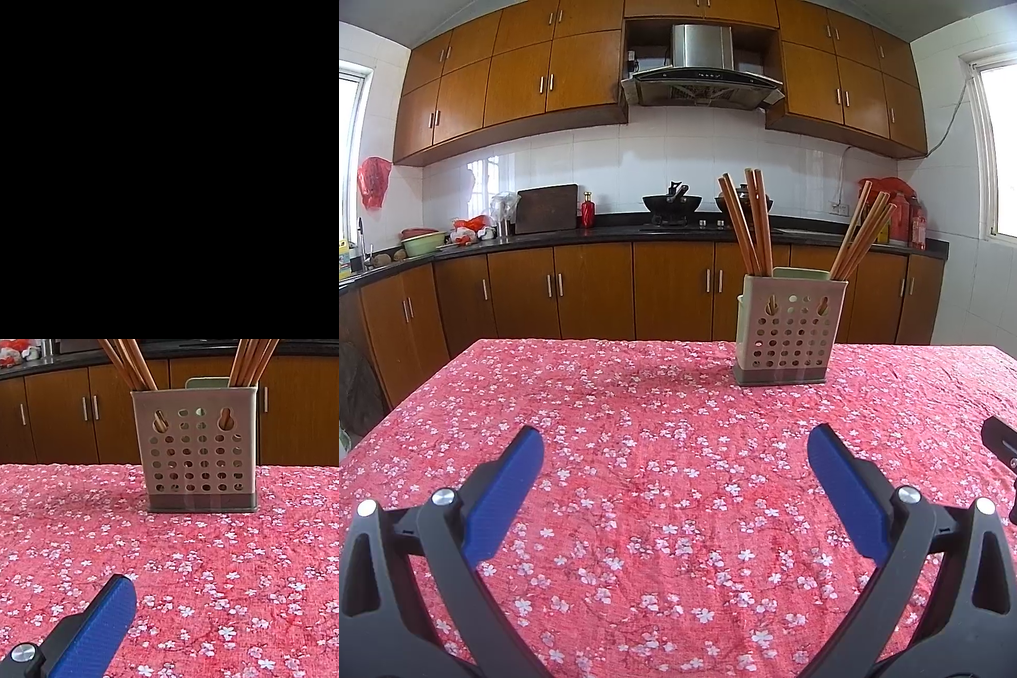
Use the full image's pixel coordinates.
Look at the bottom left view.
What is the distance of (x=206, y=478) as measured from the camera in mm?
395

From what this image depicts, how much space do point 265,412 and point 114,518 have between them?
3.864 feet

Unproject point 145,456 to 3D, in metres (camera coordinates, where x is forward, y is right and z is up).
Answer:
(0.398, -0.028, 0.056)

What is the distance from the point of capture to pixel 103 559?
353 mm

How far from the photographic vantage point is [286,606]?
261 millimetres

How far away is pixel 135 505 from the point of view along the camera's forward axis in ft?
1.476

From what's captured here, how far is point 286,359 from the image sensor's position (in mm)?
1305

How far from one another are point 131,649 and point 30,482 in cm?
39.5

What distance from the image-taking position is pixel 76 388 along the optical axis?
1.559m

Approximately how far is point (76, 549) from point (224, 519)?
0.546 ft

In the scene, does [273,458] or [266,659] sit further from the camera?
[273,458]

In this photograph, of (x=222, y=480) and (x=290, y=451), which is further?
(x=290, y=451)

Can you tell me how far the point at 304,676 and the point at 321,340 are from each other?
1.550 metres

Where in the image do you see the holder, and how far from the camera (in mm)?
[199,452], 380 mm

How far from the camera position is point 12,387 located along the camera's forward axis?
1637mm

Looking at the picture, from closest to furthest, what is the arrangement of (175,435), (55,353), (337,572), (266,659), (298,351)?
(266,659), (337,572), (175,435), (298,351), (55,353)

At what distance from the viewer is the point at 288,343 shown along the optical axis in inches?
51.49

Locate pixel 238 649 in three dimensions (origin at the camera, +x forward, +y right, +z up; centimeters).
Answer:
(23.3, 4.2, -9.9)
